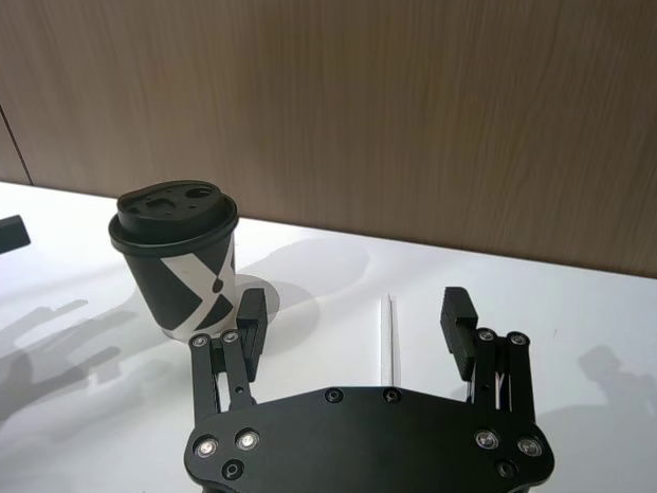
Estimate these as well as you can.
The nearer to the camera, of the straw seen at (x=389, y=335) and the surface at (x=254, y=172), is the straw seen at (x=389, y=335).
